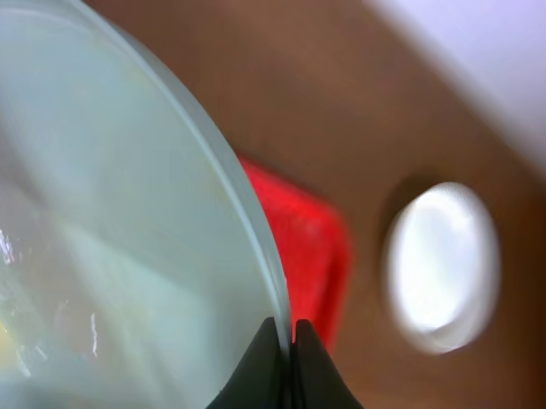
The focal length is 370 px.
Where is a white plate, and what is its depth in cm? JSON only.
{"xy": [443, 267], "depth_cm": 43.8}
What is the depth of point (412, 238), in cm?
41.1
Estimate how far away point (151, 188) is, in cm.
9.7
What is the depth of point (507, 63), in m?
0.487
